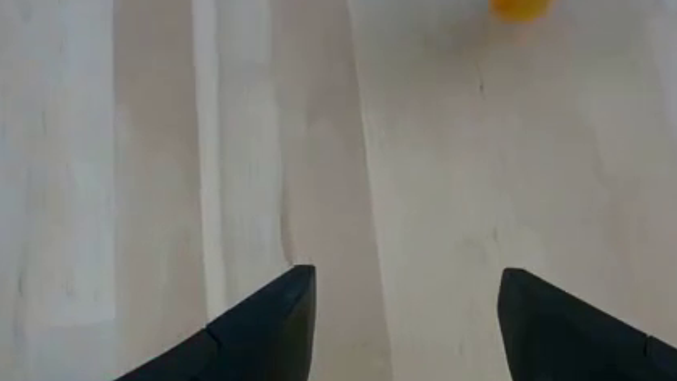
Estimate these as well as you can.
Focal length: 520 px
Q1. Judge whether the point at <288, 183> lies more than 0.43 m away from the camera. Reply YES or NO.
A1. NO.

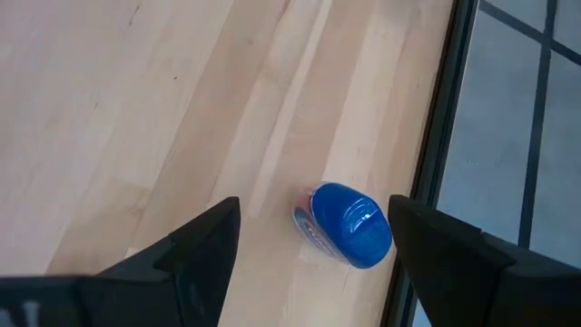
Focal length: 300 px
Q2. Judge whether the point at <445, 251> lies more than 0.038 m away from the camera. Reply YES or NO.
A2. YES.

